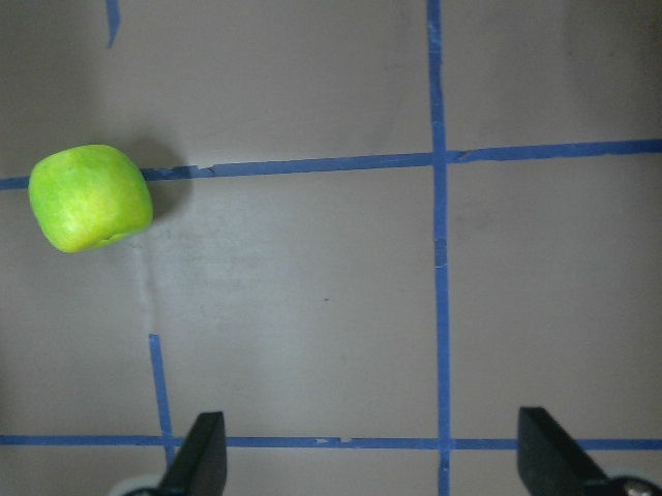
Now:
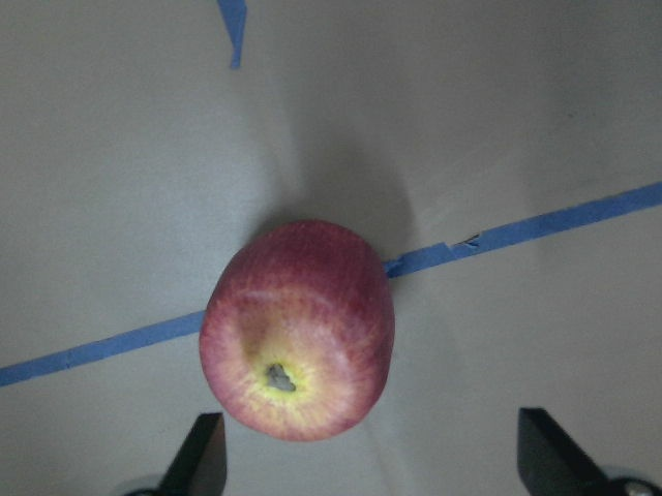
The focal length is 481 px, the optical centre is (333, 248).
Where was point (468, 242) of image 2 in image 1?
[209, 168]
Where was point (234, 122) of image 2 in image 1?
[102, 74]
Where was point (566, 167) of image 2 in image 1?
[262, 139]
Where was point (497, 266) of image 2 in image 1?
[223, 186]
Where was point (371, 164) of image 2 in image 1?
[165, 113]
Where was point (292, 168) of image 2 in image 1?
[125, 105]
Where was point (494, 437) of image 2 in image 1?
[212, 299]
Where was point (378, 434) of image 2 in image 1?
[144, 280]
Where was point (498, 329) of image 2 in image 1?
[220, 226]
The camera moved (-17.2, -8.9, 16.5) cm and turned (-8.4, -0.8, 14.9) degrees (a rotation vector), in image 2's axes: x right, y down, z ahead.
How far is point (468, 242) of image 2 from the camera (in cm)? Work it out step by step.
In image 1: (209, 168)
Lens distortion: small
With the camera's turn undone = (209, 168) rotated by (8.4, 0.8, -14.9) degrees = (186, 130)
Disparity in x = 186 − 468 = -282 px
Pixels from centre = 186 − 333 = -147 px
Depth = (focal length × move right − pixels from centre × move ahead) ÷ disparity = (481 × (-17.2) − (-147) × 16.5) ÷ (-282) = (-8273.2 − (-2425.5)) ÷ (-282) = -5847.7 ÷ (-282) = 20.7 cm
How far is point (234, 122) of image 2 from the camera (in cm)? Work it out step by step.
In image 1: (102, 74)
Lens distortion: small
With the camera's turn undone = (102, 74) rotated by (8.4, 0.8, -14.9) degrees = (49, 62)
Disparity in x = 49 − 234 = -185 px
Pixels from centre = 49 − 333 = -284 px
Depth = (focal length × move right − pixels from centre × move ahead) ÷ disparity = (481 × (-17.2) − (-284) × 16.5) ÷ (-185) = (-8273.2 − (-4686)) ÷ (-185) = -3587.2 ÷ (-185) = 19.4 cm
